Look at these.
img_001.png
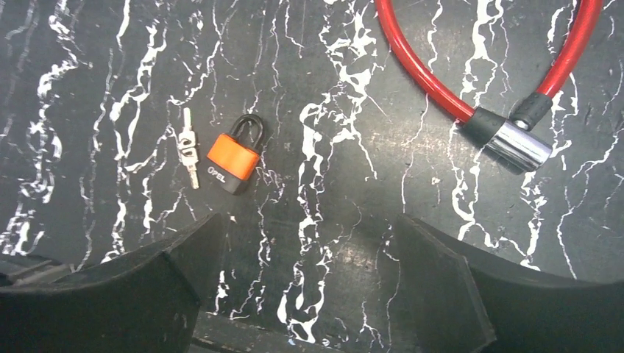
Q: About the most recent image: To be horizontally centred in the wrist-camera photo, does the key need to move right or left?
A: Right
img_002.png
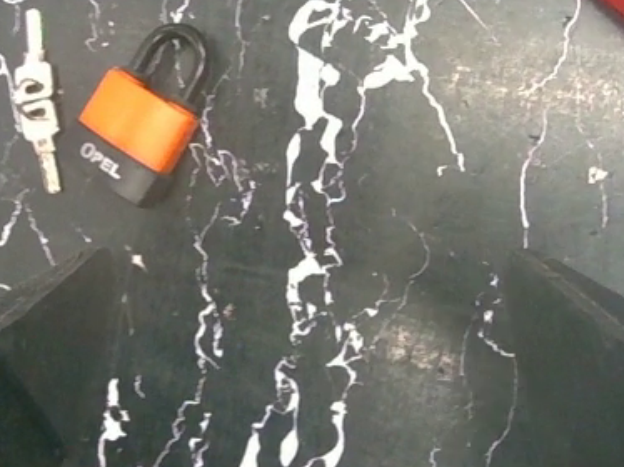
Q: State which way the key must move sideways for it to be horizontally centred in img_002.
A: Right
